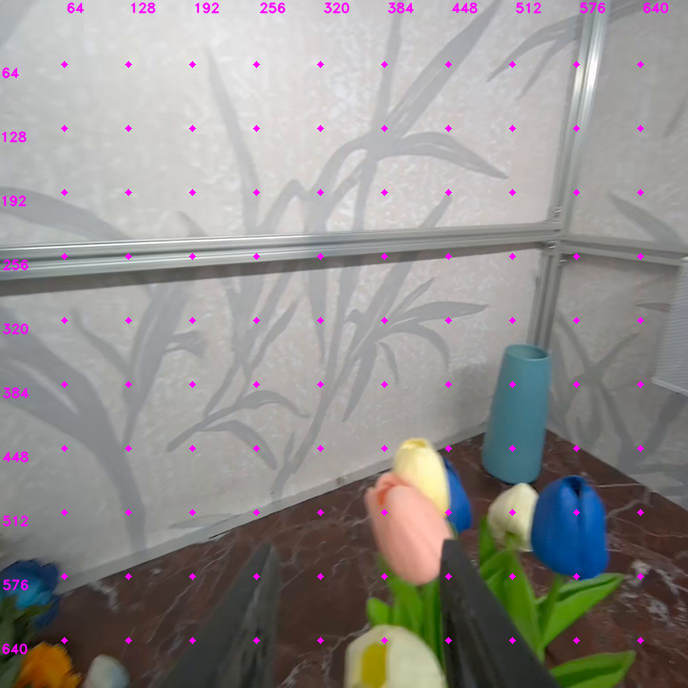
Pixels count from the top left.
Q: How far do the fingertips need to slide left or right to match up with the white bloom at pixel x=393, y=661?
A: right: 1.3 cm
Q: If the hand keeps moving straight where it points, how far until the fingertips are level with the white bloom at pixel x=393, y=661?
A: 0.8 cm
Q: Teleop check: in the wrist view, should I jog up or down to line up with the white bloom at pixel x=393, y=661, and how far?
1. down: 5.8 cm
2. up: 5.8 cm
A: 1. down: 5.8 cm
